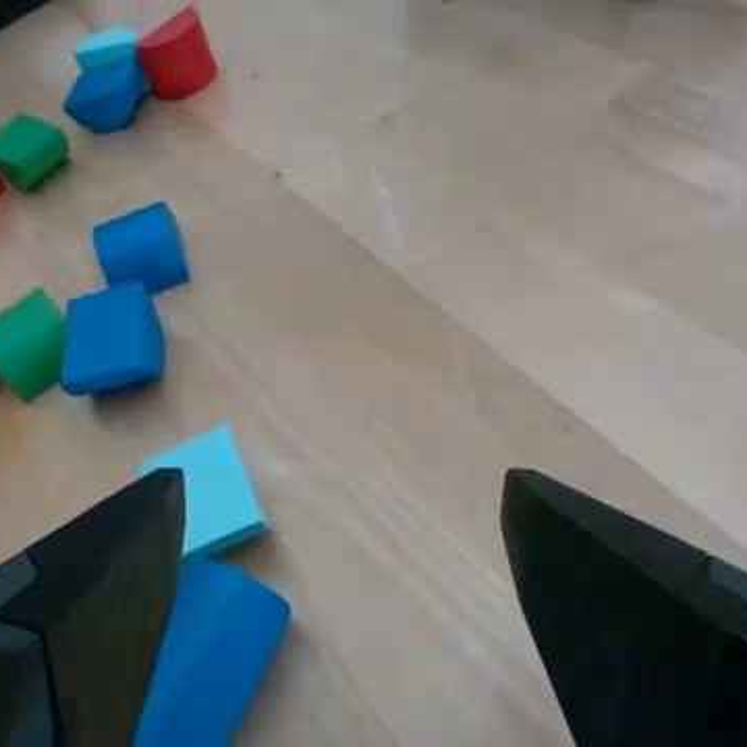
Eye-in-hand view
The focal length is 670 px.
Suppose the green block located at (23, 148) gets flicked horizontally so it crosses the whole picture before leaving. Does it go right or left?
[a] left [b] right
Answer: [b] right
If the green block located at (23, 148) were stacked directly on top of the red block located at (177, 61), which way would the green block located at (23, 148) have to shift sideways in the image: left or right?
[a] right [b] left
Answer: [a] right
